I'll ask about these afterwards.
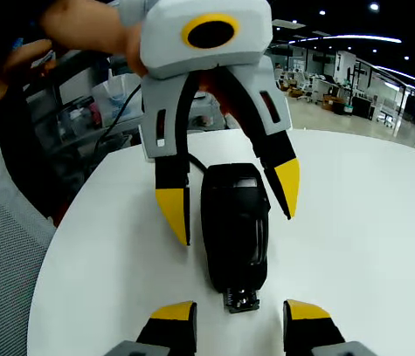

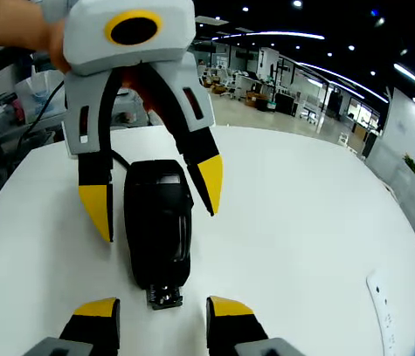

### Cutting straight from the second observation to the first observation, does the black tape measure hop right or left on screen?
right

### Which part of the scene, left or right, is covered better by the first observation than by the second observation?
left

